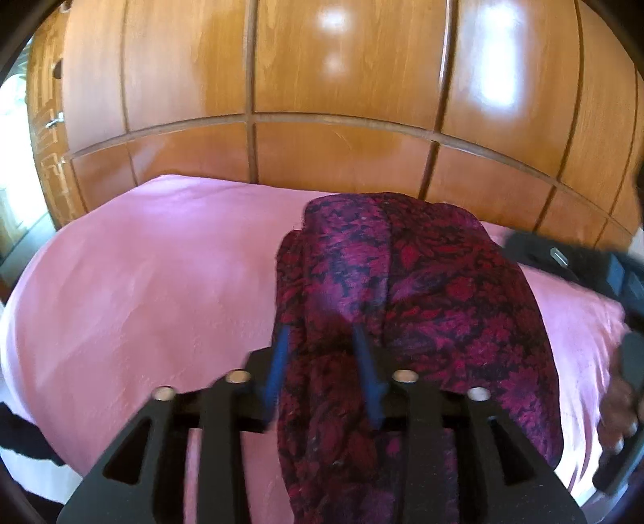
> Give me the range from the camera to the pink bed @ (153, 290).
About 24.5 cm.
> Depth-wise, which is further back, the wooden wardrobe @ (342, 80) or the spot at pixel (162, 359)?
The wooden wardrobe @ (342, 80).
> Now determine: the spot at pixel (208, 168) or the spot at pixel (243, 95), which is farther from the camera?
The spot at pixel (208, 168).
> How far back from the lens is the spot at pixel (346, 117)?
About 40.1 cm.
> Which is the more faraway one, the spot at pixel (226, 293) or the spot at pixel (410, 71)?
The spot at pixel (410, 71).
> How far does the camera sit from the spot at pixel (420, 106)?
About 36.1 cm.
